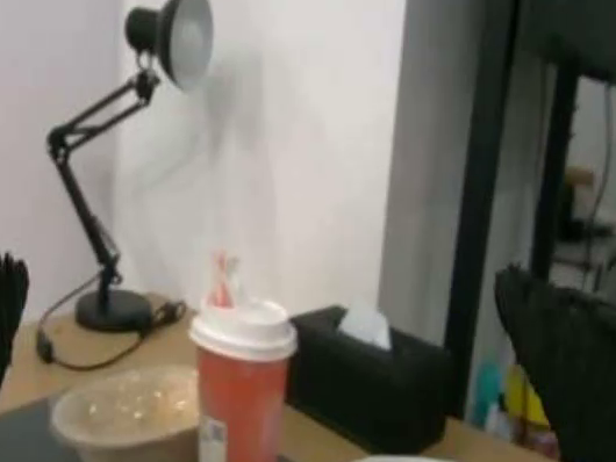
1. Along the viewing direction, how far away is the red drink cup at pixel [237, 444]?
0.449 metres
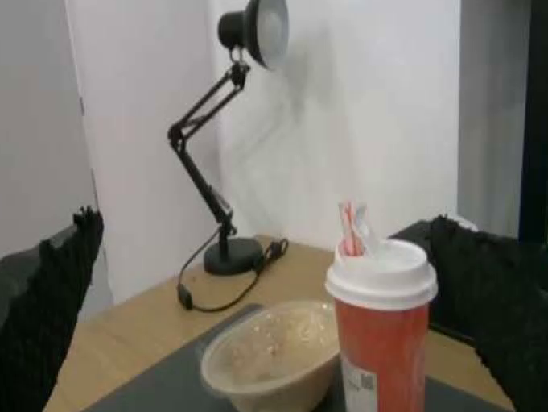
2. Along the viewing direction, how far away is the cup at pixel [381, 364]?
0.319 metres
